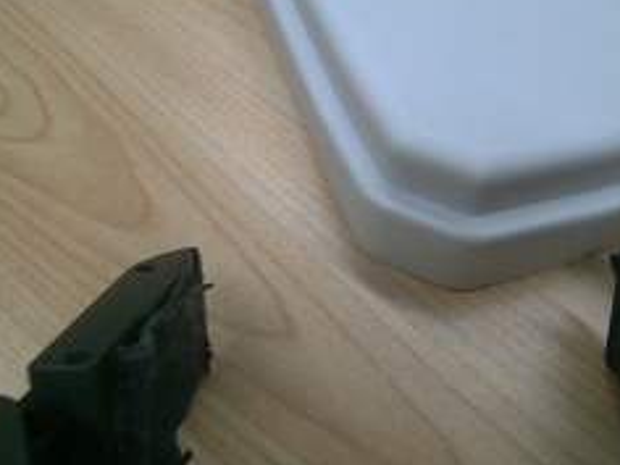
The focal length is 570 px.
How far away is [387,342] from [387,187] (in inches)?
1.16

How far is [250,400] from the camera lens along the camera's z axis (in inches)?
4.08

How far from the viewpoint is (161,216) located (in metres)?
0.125

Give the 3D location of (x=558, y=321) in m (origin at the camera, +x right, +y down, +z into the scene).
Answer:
(0.049, 0.017, 0.107)

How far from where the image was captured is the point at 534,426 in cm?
9.8

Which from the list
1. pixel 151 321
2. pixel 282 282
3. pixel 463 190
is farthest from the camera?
pixel 282 282

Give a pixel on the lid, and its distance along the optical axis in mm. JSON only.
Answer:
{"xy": [513, 124], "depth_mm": 96}

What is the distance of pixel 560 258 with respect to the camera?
110mm

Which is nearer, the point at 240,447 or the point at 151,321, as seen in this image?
the point at 151,321

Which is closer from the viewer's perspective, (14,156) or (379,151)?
(379,151)

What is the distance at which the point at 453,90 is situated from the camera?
0.100m

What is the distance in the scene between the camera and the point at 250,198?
126mm

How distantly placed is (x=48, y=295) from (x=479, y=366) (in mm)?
85

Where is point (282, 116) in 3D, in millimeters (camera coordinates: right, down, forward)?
(-6, -27, 137)

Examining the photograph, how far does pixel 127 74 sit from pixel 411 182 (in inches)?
3.31

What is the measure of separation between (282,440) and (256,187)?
0.054 m

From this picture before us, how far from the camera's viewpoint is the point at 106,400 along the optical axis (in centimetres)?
6.2

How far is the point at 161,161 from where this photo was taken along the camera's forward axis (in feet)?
0.432
